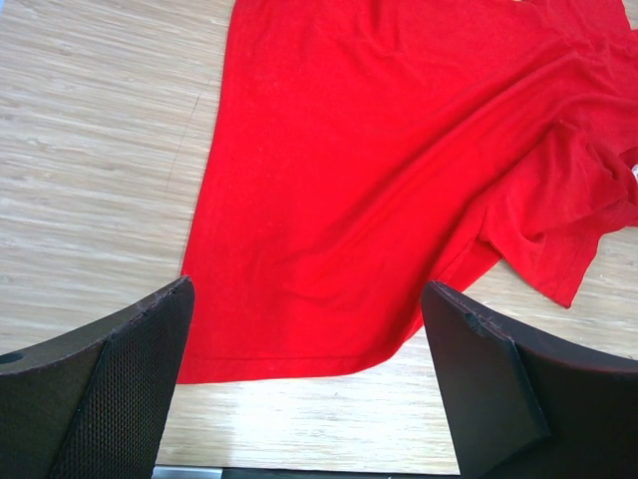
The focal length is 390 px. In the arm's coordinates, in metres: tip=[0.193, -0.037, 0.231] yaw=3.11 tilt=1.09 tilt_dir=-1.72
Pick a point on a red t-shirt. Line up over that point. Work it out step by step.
Red t-shirt: pixel (404, 144)
Going straight down, the gripper lands at: (258, 307)
Gap right in the image ≈ 0.151 m
Gap up in the image ≈ 0.176 m
Image right, in the arm's axes = (cos(yaw), sin(yaw)) = (cos(3.11), sin(3.11)) = (-1.000, 0.032)
Image up, in the arm's axes = (-sin(yaw), cos(yaw)) = (-0.032, -1.000)
Move = gap right · image right + gap up · image up = 0.151 · (-1.000, 0.032) + 0.176 · (-0.032, -1.000) = (-0.157, -0.171) m
Goal = tip + move = (0.193, -0.037) + (-0.157, -0.171) = (0.036, -0.208) m
Distance to move = √((-0.157)² + (-0.171)²) = 0.232 m
Lined up to begin with (within 0.02 m)? 0.232 ≥ 0.02, so no
